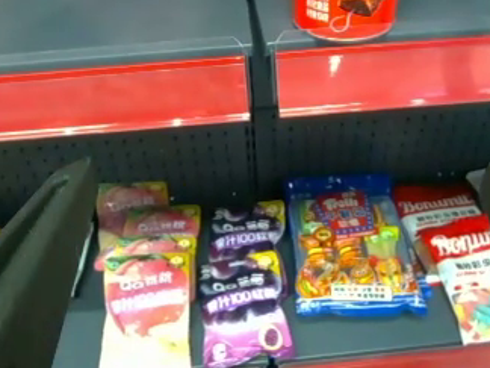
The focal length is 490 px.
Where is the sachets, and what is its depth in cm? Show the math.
Position in the image: (354, 247)
Opposite edges: (294, 250), (405, 243)
Apparent size = √((405 - 294)² + (250 - 243)²) = 111 px
Actual size ≈ 15.4 cm
Distance from the camera = focal length · actual size / apparent size = 490 · 15.4 / 111 = 68.0 cm
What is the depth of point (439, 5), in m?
0.315
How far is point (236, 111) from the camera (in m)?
0.306
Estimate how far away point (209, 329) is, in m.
0.612
